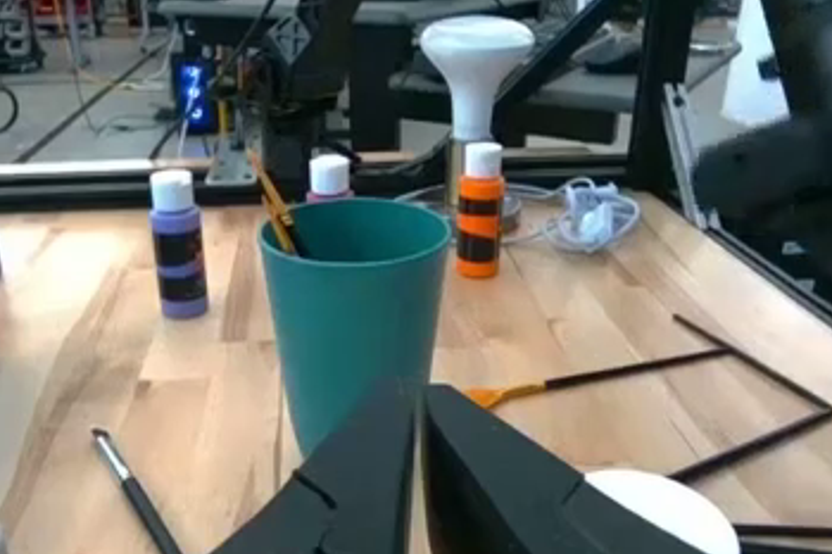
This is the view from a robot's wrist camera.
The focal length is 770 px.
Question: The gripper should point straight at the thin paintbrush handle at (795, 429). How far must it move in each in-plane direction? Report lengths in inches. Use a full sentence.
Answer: The end effector points straight at the thin paintbrush handle at (795, 429) after shifting 9.1in to the right and 6.3in down.

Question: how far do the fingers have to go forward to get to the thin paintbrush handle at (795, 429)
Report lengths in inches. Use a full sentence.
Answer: Depth-wise, along the approach, the thin paintbrush handle at (795, 429) lies in front of the fingers by 10.3in.

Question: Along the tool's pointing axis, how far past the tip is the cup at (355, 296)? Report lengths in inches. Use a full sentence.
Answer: Depth-wise, along the approach, the cup at (355, 296) lies in front of the fingers by 8.6in.

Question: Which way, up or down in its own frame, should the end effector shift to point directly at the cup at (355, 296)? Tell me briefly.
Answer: It's down in the gripper's frame.

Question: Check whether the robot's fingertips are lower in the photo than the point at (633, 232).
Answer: Yes.

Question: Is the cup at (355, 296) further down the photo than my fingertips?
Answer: No.

